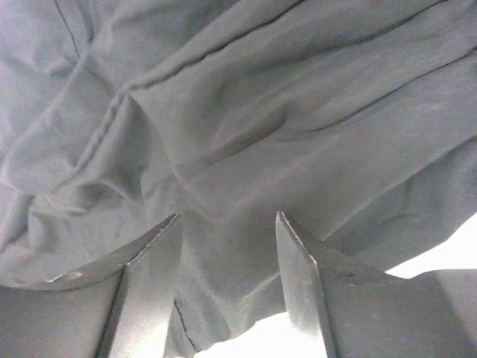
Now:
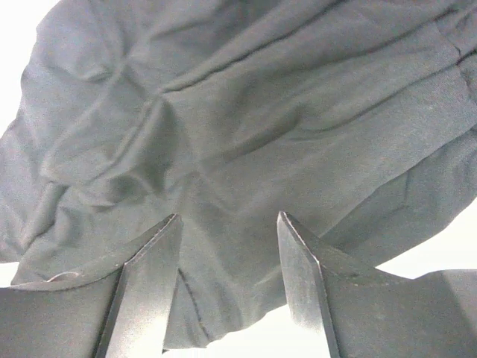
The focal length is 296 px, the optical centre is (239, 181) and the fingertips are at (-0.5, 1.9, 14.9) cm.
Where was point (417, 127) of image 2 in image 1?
[421, 129]
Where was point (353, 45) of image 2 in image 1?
[346, 33]
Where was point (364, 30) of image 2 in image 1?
[358, 15]
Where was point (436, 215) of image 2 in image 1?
[439, 224]
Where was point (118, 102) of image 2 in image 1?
[82, 99]
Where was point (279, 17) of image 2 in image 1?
[259, 0]
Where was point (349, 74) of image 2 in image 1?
[341, 67]
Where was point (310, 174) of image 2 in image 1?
[300, 179]
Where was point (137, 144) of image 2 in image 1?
[105, 147]
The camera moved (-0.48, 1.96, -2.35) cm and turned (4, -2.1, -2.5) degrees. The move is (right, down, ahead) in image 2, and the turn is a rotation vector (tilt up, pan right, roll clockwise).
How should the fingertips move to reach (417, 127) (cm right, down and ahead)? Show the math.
Same point in image 1: (421, 129)
Lens distortion: small
Corrected for the turn = (421, 129) rotated by (-4, 2.1, 2.5) degrees = (436, 157)
Shift in y = 157 - 127 = 30 px
Pixels from centre = 157 - 181 = -24 px
Depth = (focal length * move down - pixels from centre * move ahead) / shift = (296 * 1.96 - (-24) * (-2.35)) / 30 = (580.16 - 56.4) / 30 = 523.76 / 30 = 17.5 cm
Right of the camera: about 10.7 cm
Down from the camera: about -3.2 cm
Offset = (right, down, depth) - fingertips = (10.7, -3.2, 17.5) - (-0.5, 1.9, 14.9) = (11.2, -5.1, 2.6) cm
Would closing now pinch that exact spot? no
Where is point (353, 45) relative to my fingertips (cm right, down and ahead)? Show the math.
Same point in image 1: (346, 33)
Lens distortion: small
Corrected for the turn = (346, 33) rotated by (-4, 2.1, 2.5) degrees = (361, 61)
Shift in y = 61 - 45 = 16 px
Pixels from centre = 61 - 181 = -120 px
Depth = (focal length * move down - pixels from centre * move ahead) / shift = (296 * 1.96 - (-120) * (-2.35)) / 16 = (580.16 - 282) / 16 = 298.16 / 16 = 18.6 cm
Right of the camera = (x - centre x) * depth / focal length = (353 - 239) * 18.6 / 296 = 7.2 cm
Down from the camera = (y - centre y) * depth / focal length = (45 - 181) * 18.6 / 296 = -8.5 cm
Offset = (right, down, depth) - fingertips = (7.2, -8.5, 18.6) - (-0.5, 1.9, 14.9) = (7.7, -10.4, 3.7) cm
Would closing now pinch that exact spot? no
